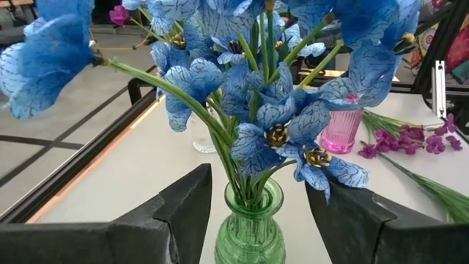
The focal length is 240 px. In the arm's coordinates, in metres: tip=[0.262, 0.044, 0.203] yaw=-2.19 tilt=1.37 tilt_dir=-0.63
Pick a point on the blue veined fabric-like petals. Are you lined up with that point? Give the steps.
Blue veined fabric-like petals: at (272, 125)
Where the gripper would land, going straight down: (258, 175)
Error right in the picture ≈ 0.004 m
Error up in the picture ≈ -0.001 m
Picture right, in the arm's axes = (cos(yaw), sin(yaw)) = (cos(-2.19), sin(-2.19)) = (-0.580, -0.814)
Picture up, in the arm's axes = (-sin(yaw), cos(yaw)) = (0.814, -0.580)
Move = error right × picture right + error up × picture up = 0.004 × (-0.580, -0.814) + (-0.001) × (0.814, -0.580) = (-0.003, -0.003) m
Target = tip + move = (0.262, 0.044) + (-0.003, -0.003) = (0.259, 0.041) m
Distance to move = √((-0.003)² + (-0.003)²) = 0.004 m
Lined up (within 0.02 m)? 0.004 < 0.02, so yes
